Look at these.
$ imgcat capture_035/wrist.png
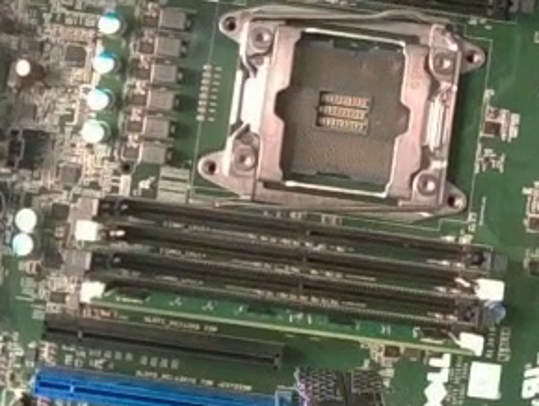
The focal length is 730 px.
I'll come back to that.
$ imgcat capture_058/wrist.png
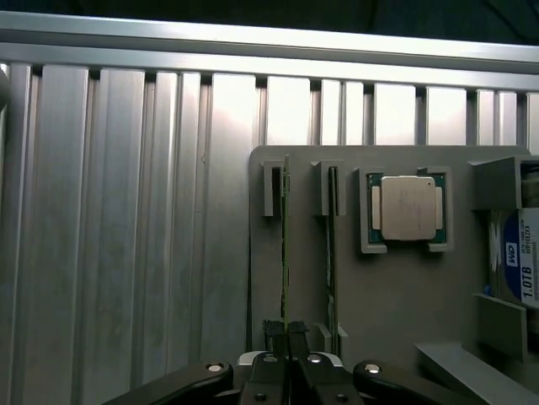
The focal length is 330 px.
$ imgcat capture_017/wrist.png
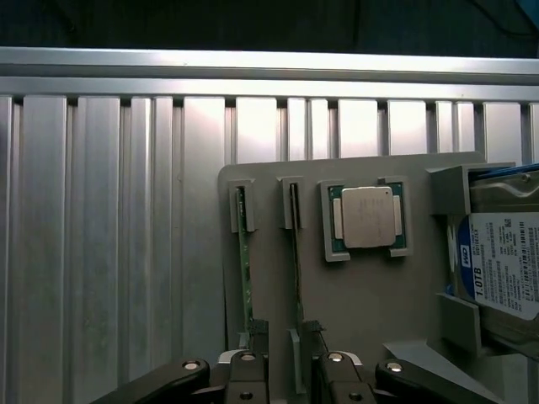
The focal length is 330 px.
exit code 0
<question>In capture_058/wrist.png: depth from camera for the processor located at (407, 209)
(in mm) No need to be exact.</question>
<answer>Around 219 millimetres.</answer>
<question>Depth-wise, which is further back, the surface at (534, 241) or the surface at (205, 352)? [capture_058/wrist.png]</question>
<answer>The surface at (205, 352).</answer>
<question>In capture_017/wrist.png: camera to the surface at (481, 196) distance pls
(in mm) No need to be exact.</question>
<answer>Around 208 millimetres.</answer>
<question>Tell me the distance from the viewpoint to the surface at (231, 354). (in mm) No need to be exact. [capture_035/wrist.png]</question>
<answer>Around 288 millimetres.</answer>
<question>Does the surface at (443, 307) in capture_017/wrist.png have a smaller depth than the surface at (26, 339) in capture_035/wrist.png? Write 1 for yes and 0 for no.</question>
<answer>1</answer>
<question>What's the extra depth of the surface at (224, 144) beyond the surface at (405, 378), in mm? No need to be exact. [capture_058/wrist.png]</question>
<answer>Around 141 millimetres.</answer>
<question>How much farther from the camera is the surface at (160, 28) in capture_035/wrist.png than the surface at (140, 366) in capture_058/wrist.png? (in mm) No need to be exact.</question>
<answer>52 millimetres.</answer>
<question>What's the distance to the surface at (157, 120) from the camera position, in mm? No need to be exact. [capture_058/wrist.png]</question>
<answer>Around 237 millimetres.</answer>
